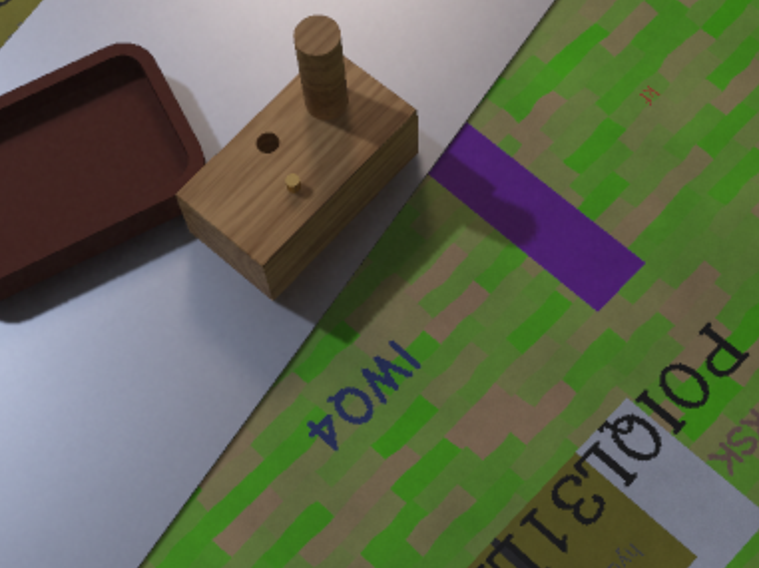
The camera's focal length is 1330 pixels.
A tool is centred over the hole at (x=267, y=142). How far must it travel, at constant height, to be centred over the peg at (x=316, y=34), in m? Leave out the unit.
0.032
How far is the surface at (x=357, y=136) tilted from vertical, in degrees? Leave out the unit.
90
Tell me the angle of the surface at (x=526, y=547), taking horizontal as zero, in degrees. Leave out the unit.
0
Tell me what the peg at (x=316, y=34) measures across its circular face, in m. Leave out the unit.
0.019
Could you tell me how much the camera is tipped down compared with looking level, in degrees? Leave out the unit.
67
